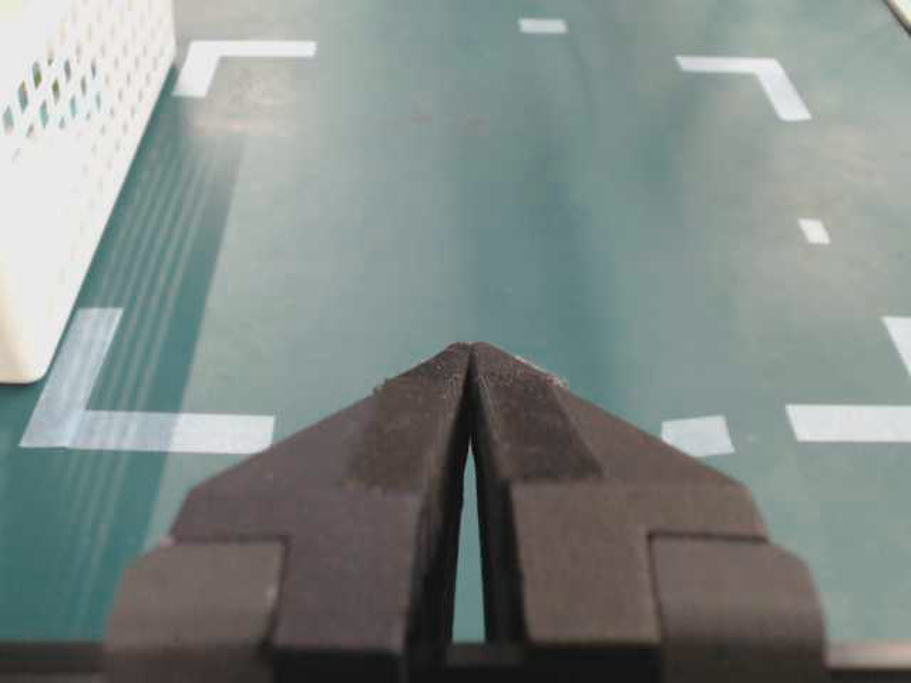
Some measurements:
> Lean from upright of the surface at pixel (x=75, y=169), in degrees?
4
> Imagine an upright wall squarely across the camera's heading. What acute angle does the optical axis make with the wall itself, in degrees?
46
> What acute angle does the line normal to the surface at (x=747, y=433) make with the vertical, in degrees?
0
